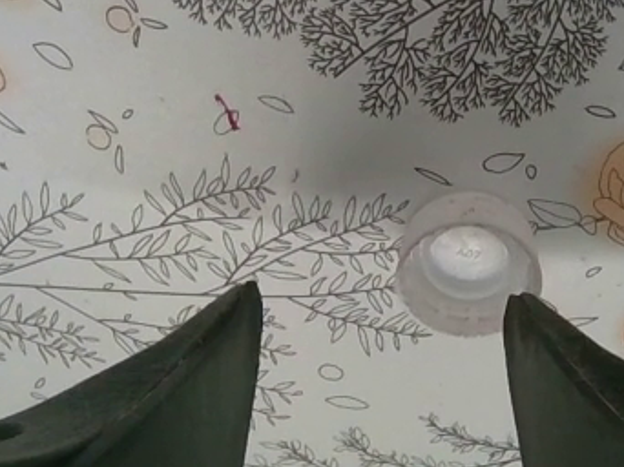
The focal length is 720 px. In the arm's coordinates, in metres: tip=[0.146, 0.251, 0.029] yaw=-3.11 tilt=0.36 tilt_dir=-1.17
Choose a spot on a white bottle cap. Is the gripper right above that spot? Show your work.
White bottle cap: at (468, 263)
Where the gripper would land: (395, 250)
Error right in the picture ~ 0.017 m
Error up in the picture ~ -0.003 m
Picture right, in the arm's axes = (cos(yaw), sin(yaw)) = (cos(-3.11), sin(-3.11)) = (-1.000, -0.032)
Picture up, in the arm's axes = (-sin(yaw), cos(yaw)) = (0.032, -1.000)
Move = error right * picture right + error up * picture up = 0.017 * (-1.000, -0.032) + (-0.003) * (0.032, -1.000) = (-0.017, 0.002) m
Target = tip + move = (0.146, 0.251) + (-0.017, 0.002) = (0.129, 0.253) m
Distance to move = sqrt((-0.017)**2 + 0.002**2) = 0.017 m
Lined up (within 0.02 m)? 0.017 < 0.02, so yes
